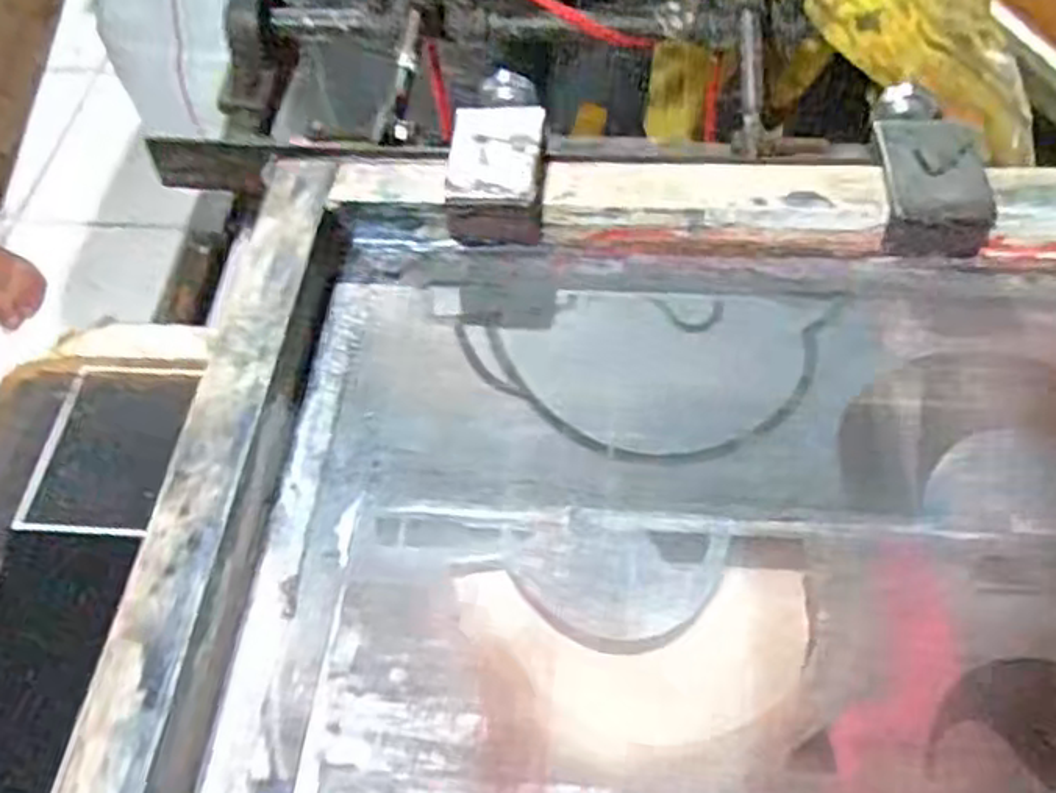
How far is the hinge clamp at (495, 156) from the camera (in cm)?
57.8
